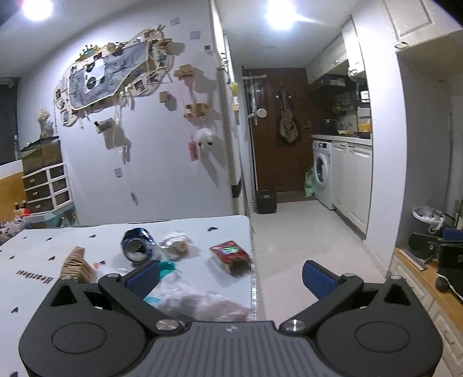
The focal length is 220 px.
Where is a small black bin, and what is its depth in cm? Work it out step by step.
Pixel: (265, 200)
Opposite edges: (256, 202), (277, 202)
Apparent span = 277 - 256 = 21 px
True span ≈ 25.7 cm
Depth = focal length × true span / apparent span = 220 × 25.7 / 21 = 269.2 cm
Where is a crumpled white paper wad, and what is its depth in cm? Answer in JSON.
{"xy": [176, 242], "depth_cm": 45.8}
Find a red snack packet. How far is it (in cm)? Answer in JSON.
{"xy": [231, 255], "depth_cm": 39.8}
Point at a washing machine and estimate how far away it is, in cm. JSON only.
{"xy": [323, 171], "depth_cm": 247.7}
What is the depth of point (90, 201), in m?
1.251
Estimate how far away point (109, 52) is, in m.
0.887
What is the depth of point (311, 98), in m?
2.765
